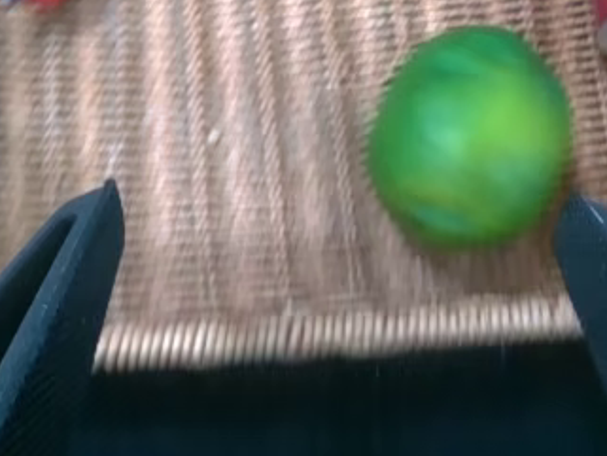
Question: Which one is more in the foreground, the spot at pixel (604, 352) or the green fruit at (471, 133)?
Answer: the spot at pixel (604, 352)

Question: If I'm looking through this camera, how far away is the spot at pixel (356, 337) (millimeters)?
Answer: about 170 millimeters

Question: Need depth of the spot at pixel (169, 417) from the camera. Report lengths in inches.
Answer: about 8.9 inches

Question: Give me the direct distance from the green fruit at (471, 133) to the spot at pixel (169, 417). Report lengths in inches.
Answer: about 5.8 inches

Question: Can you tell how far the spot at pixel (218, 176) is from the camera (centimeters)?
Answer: about 24.4 centimeters

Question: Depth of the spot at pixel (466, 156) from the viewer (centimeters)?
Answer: about 19.5 centimeters

